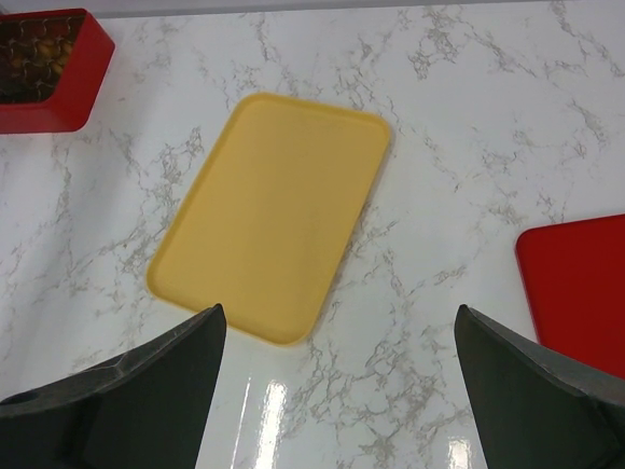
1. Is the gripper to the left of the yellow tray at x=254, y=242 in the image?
no
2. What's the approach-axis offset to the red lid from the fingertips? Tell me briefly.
Looks like 17.3 centimeters.
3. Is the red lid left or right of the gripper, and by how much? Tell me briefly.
Roughly 26.7 centimeters to the right.
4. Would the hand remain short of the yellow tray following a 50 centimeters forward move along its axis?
no
